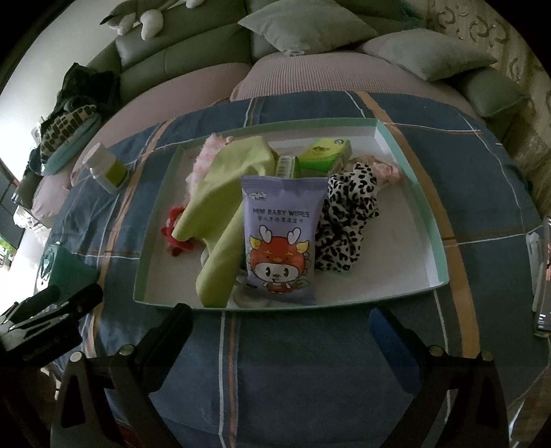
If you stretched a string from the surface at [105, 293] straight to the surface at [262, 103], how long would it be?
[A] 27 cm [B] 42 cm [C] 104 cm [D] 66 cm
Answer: B
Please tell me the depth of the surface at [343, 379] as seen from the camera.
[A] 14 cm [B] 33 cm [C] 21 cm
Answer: A
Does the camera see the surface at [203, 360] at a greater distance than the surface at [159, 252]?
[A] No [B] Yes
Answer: A
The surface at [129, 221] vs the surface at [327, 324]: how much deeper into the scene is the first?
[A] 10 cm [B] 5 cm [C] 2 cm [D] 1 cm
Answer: A
